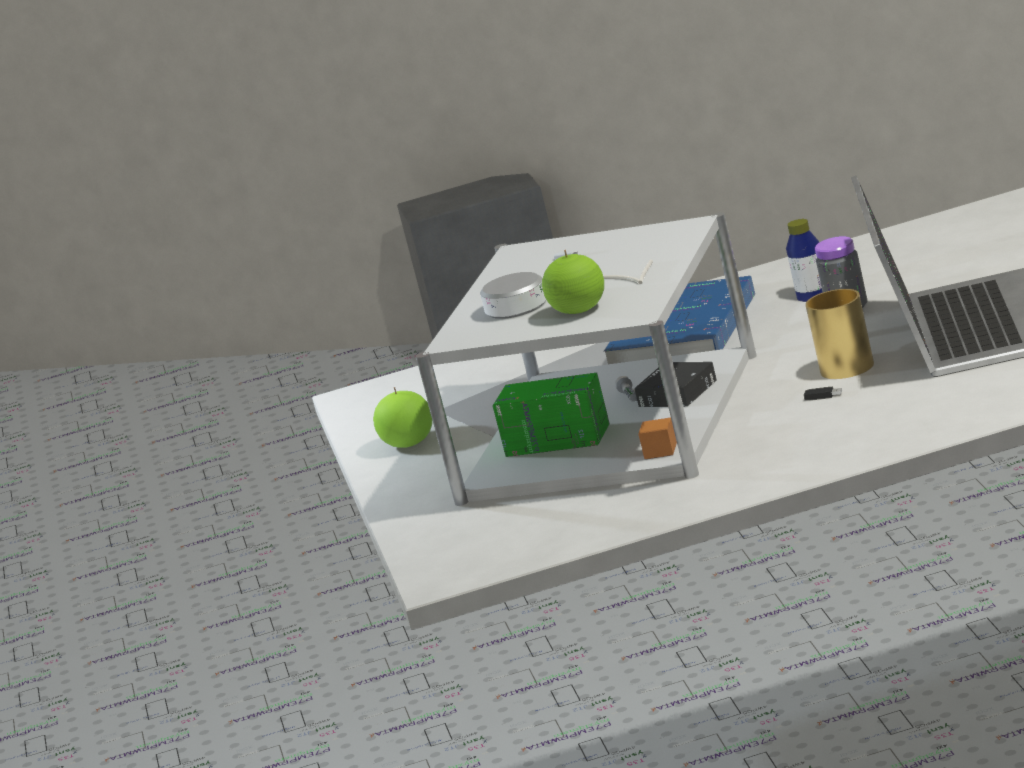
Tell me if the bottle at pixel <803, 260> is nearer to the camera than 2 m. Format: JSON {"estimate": false}
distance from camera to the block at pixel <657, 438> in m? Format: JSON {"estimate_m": 4.24}
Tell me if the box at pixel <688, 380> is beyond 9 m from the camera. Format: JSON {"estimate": false}
